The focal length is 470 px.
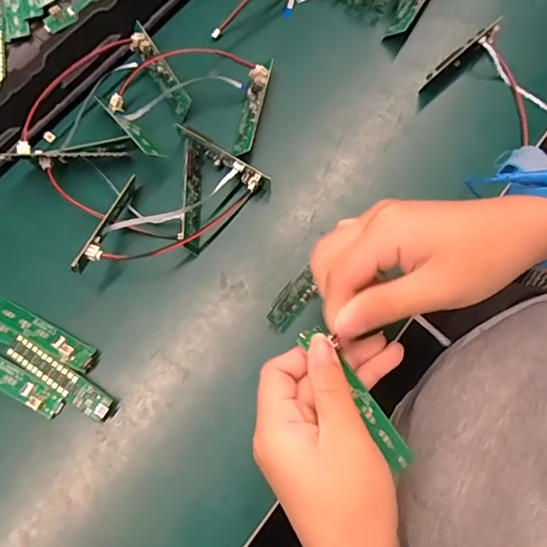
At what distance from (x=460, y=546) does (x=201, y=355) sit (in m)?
0.187

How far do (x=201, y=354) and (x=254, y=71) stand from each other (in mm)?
219

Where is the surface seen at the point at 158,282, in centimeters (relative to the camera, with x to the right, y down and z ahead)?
(-8.3, 0.7, 34.0)

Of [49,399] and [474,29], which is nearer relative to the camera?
[49,399]

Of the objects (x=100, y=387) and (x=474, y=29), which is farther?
(x=474, y=29)

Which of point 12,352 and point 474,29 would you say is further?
point 474,29

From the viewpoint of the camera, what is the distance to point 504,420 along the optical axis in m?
0.279

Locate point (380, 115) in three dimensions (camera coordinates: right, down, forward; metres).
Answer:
(0.084, -0.124, 0.371)

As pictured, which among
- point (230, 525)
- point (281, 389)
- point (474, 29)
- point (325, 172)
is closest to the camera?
point (281, 389)

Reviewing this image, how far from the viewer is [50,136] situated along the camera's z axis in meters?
0.372

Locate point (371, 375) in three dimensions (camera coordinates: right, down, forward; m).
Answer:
(0.054, 0.056, 0.261)

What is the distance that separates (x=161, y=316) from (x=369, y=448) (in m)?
0.174

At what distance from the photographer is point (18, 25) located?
38.6 cm

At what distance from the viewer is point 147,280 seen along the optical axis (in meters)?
0.341

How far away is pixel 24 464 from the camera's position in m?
0.305

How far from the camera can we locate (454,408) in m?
0.318

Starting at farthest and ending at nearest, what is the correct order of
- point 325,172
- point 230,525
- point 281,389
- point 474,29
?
point 474,29 → point 325,172 → point 230,525 → point 281,389

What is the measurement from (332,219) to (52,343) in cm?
21.0

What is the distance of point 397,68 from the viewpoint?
0.386m

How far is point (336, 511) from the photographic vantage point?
20.6 cm

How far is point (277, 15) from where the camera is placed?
1.320 feet

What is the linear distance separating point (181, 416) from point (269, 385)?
0.317 ft

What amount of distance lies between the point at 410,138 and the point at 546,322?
166mm
